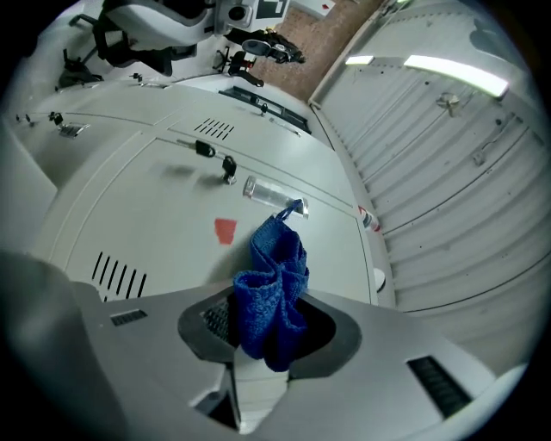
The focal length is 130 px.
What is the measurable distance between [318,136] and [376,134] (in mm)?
1248

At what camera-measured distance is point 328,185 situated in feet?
0.92

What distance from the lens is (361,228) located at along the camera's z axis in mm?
263

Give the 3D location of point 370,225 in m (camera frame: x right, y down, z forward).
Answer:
(0.327, 0.030, 0.384)

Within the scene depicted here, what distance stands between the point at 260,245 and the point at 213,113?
1.023 feet

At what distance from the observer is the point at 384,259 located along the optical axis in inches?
36.21

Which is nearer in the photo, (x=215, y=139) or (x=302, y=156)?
(x=215, y=139)

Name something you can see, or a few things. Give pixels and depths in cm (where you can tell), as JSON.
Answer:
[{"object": "red sticker", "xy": [225, 230], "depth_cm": 13.5}, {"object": "blue cloth", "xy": [274, 288]}, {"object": "clear handle", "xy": [272, 193]}]

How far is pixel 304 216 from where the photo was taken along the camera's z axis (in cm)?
19.6

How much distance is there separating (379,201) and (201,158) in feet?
5.15

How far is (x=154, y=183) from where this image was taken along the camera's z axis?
0.12 meters

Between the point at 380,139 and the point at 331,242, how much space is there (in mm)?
1890

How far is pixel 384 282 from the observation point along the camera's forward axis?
0.785 feet

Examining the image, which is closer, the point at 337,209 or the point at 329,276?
the point at 329,276

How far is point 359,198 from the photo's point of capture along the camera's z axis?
4.065 feet

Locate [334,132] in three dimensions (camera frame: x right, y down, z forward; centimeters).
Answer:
(116.9, -164.4, 214.5)

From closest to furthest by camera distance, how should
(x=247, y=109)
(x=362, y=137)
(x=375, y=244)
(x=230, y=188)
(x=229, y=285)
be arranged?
(x=229, y=285) → (x=230, y=188) → (x=247, y=109) → (x=375, y=244) → (x=362, y=137)

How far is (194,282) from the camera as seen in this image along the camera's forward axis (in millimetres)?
98
